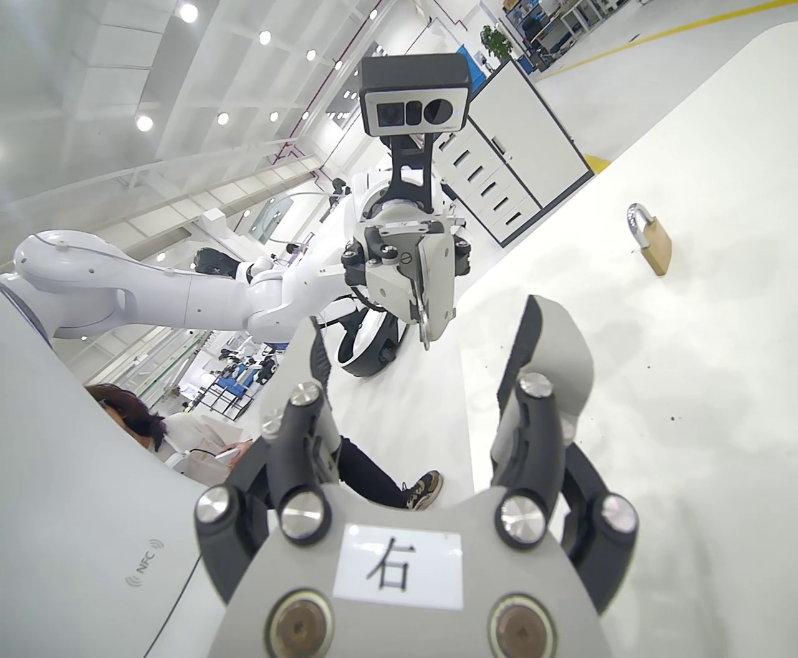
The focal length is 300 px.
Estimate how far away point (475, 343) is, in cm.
43.2
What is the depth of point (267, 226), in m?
5.097
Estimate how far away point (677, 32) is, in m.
2.218
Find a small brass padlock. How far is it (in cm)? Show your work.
Location: (658, 247)
Opposite edges: (634, 203), (668, 268)
Apparent size = sqrt((668 - 634)^2 + (268 - 203)^2) = 73 px
Physical size: about 6.4 cm
Depth = focal length * physical size / apparent size = 300 * 6.4 / 73 = 26.3 cm
